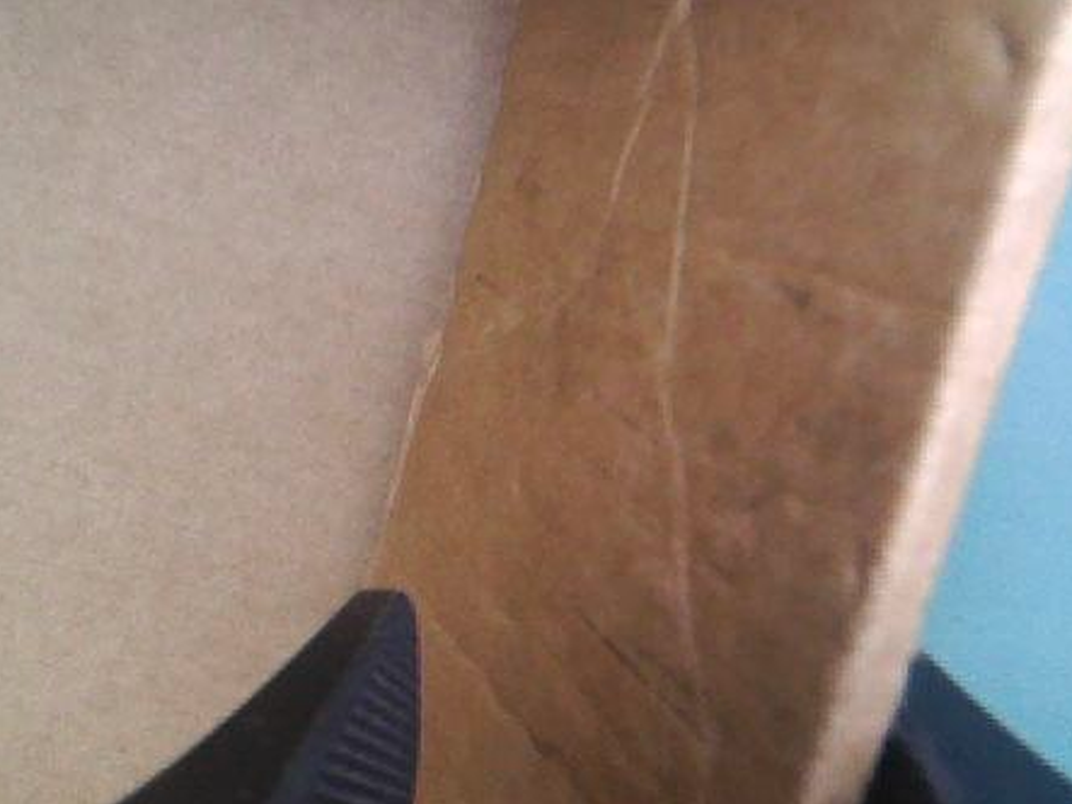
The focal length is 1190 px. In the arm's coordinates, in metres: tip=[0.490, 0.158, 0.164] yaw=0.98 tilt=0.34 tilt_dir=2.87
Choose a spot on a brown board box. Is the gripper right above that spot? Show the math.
Brown board box: at (318, 233)
Going straight down, the gripper lands at: (610, 679)
Offset right in the image ~ -0.054 m
Offset up in the image ~ 0.049 m
Image right, in the arm's axes = (cos(yaw), sin(yaw)) = (cos(0.98), sin(0.98)) = (0.557, 0.830)
Image up, in the arm's axes = (-sin(yaw), cos(yaw)) = (-0.830, 0.557)
Move = offset right * image right + offset up * image up = -0.054 * (0.557, 0.830) + 0.049 * (-0.830, 0.557) = (-0.071, -0.018) m
Goal = tip + move = (0.490, 0.158) + (-0.071, -0.018) = (0.419, 0.140) m
Distance to move = sqrt((-0.071)**2 + (-0.018)**2) = 0.073 m
Lined up (within 0.02 m)? 0.073 >= 0.02, so no
